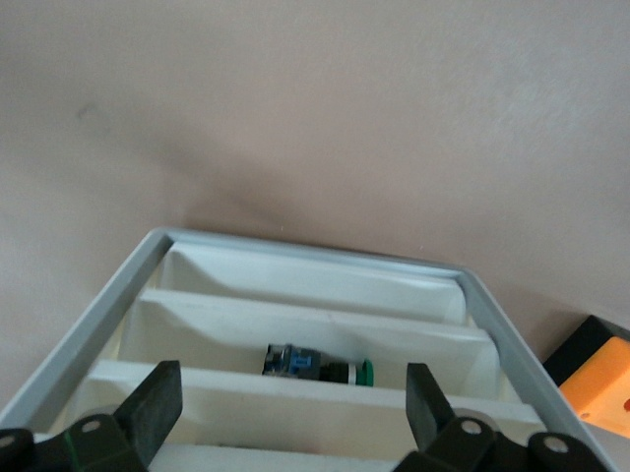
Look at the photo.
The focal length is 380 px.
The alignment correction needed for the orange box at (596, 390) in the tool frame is 10.3 inches to the right and 3.5 inches down.
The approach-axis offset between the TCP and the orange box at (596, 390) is 6.7 inches.
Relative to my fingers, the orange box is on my right.
